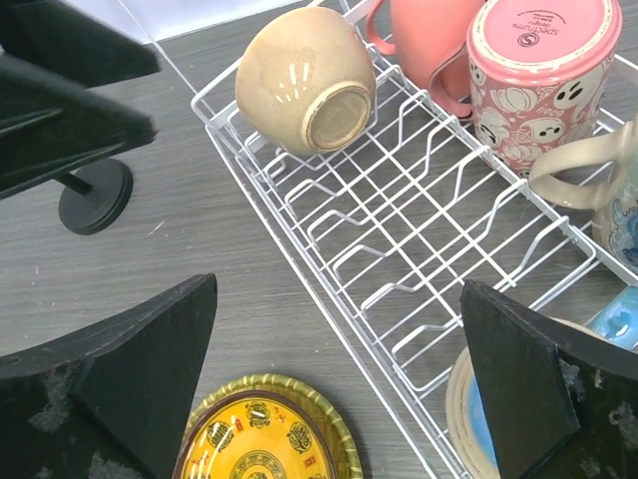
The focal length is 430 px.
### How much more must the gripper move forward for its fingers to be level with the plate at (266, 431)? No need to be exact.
2 centimetres.

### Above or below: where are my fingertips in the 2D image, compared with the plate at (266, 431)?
Above.

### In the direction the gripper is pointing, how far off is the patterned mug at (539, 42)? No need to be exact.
17 centimetres.

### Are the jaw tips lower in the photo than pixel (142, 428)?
No.

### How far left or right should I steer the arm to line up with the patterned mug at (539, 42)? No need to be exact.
Right: 12 centimetres.

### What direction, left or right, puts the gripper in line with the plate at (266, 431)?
Left.

